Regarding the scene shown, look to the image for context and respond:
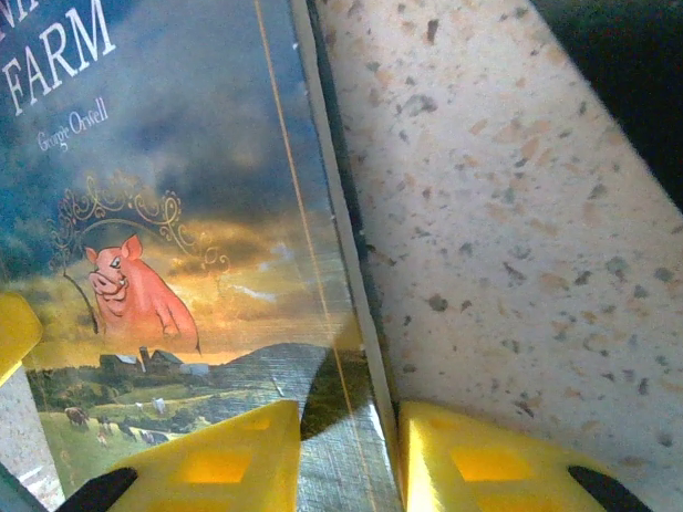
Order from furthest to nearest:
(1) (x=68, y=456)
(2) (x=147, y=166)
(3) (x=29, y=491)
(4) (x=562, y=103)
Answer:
(3) (x=29, y=491) > (1) (x=68, y=456) > (2) (x=147, y=166) > (4) (x=562, y=103)

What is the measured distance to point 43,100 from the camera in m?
0.117

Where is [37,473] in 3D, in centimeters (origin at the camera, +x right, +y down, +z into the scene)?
(-15.7, 11.3, 22.1)

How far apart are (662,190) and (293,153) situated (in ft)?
0.190

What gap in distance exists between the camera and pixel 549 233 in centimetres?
6.9

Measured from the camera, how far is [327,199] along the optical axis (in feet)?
0.255

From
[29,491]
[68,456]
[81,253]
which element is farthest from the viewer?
[29,491]

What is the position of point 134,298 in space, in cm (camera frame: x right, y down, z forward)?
(-5.5, 1.1, 11.4)

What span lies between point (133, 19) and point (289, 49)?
0.041 m

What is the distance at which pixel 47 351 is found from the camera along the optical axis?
15.2 cm

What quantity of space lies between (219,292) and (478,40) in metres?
0.071

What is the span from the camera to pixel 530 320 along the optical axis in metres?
0.074

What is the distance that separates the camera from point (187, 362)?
109 mm

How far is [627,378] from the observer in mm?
68

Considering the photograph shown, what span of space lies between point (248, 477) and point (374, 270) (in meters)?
0.044

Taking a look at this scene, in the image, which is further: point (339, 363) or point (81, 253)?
point (81, 253)

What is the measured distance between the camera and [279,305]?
8.8 centimetres

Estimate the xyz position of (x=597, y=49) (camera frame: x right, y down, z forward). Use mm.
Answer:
(36, -29, 61)

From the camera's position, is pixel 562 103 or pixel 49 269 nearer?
pixel 562 103

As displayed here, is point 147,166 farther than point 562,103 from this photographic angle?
Yes

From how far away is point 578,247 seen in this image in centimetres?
6.8

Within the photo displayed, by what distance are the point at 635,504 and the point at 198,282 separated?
0.287 ft

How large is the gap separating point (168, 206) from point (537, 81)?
7.8 centimetres
